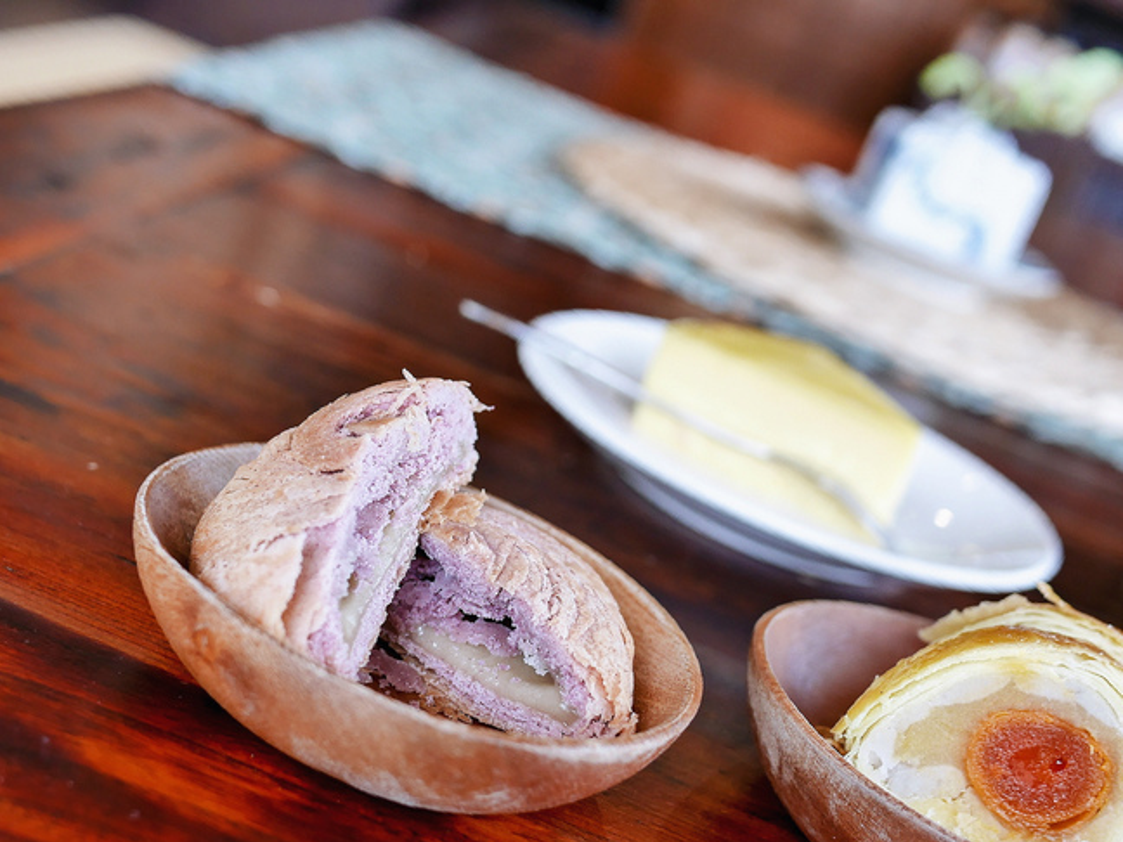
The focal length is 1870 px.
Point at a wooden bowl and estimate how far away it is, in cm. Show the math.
Pixel: (368, 714)
Edges: (144, 584), (643, 766)
Size in the image = √((643 - 144)² + (766 - 584)²) = 531 px
Real size ≈ 10.1 cm
Distance from the camera = focal length × real size / size in the image = 1870 × 10.1 / 531 = 35.6 cm
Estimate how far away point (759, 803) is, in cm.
42.1
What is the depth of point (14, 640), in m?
0.39
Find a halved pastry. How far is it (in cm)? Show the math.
Pixel: (338, 517)
Edges: (248, 617), (453, 382)
Size in the image = √((453 - 248)² + (617 - 382)²) = 312 px
Real size ≈ 6.3 cm
Distance from the camera = focal length × real size / size in the image = 1870 × 6.3 / 312 = 37.8 cm
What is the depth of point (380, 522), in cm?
38.3
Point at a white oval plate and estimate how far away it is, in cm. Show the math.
Pixel: (929, 518)
Edges: (524, 368), (1049, 576)
Size in the image = √((1049 - 524)² + (576 - 368)²) = 565 px
Real size ≈ 16.9 cm
Distance from the camera = focal length × real size / size in the image = 1870 × 16.9 / 565 = 55.9 cm
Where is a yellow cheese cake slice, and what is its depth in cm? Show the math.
Pixel: (782, 420)
Edges: (654, 361), (907, 479)
Size in the image = √((907 - 654)² + (479 - 361)²) = 279 px
Real size ≈ 8.6 cm
Distance from the camera = focal length × real size / size in the image = 1870 × 8.6 / 279 = 57.6 cm
